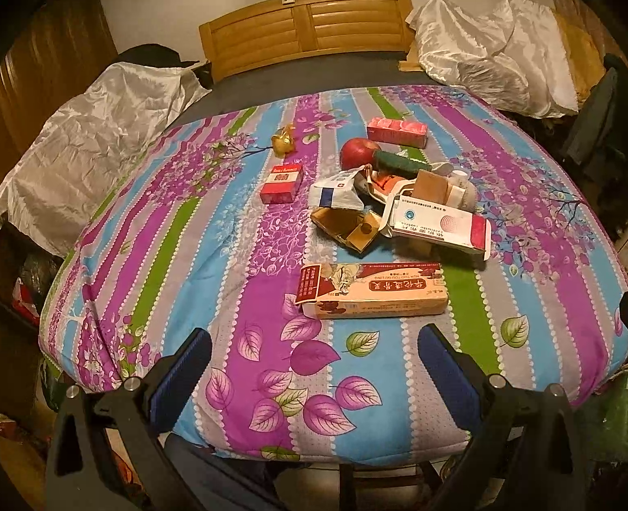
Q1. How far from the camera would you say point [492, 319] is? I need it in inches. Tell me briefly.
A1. Its depth is about 9 in.

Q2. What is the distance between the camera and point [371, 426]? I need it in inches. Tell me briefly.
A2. About 7 in.

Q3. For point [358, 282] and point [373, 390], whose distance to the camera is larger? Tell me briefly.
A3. That's point [358, 282].

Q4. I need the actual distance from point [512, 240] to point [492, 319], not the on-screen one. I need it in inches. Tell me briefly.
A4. They're about 6 in apart.

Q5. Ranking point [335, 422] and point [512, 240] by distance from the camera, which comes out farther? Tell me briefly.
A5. Probably point [512, 240].

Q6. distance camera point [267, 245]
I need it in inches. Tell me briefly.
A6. It's 14 in away.

